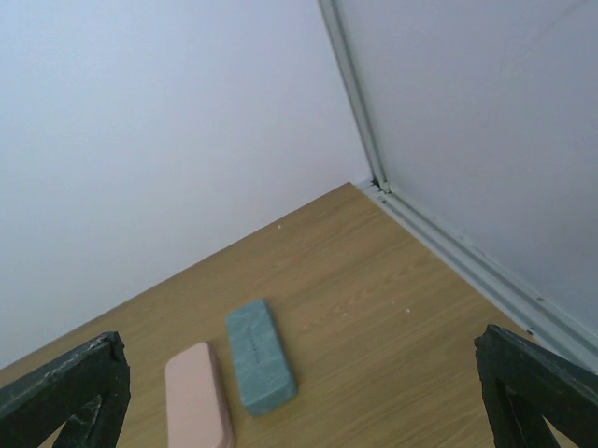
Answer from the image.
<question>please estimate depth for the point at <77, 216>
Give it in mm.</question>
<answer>631</answer>
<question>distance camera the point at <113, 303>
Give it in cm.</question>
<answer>73</answer>
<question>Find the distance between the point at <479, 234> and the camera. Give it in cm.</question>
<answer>53</answer>
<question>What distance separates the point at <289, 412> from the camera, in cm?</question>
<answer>43</answer>
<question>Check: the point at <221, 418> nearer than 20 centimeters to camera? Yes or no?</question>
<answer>No.</answer>
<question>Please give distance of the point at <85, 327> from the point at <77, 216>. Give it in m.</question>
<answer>0.24</answer>
